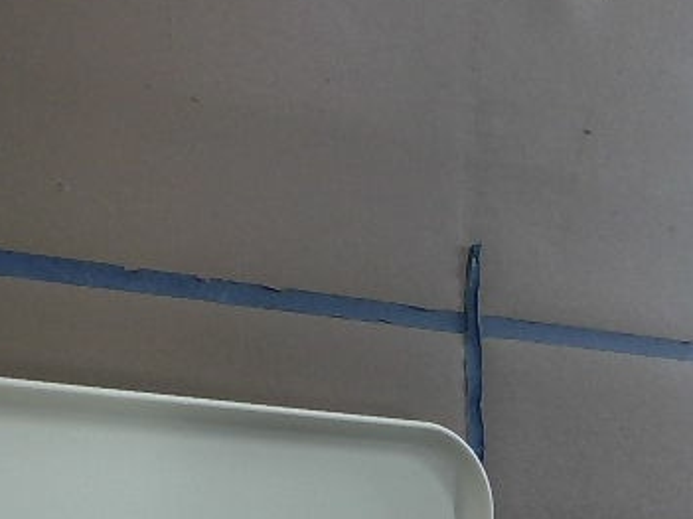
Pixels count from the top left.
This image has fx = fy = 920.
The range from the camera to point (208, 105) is 39 centimeters.
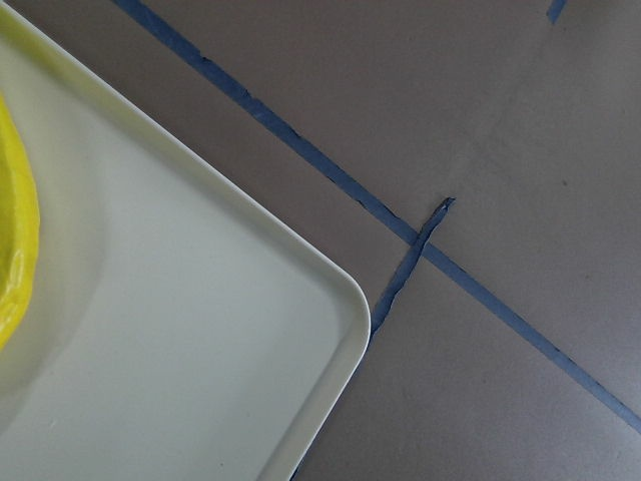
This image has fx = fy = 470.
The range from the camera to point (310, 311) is 26 centimeters.
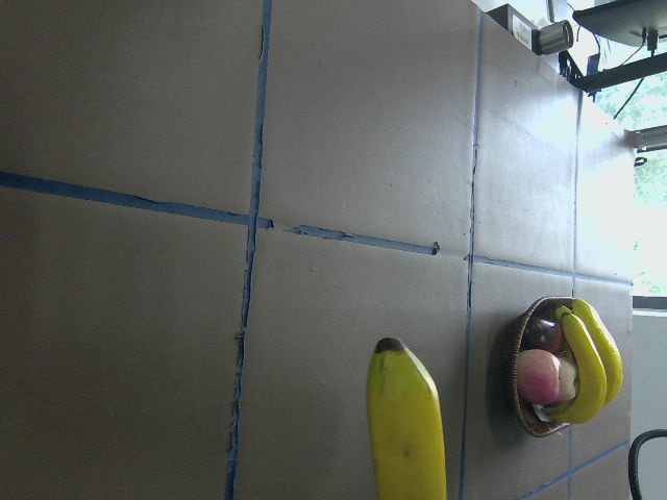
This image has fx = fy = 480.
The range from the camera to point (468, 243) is 73 centimeters.
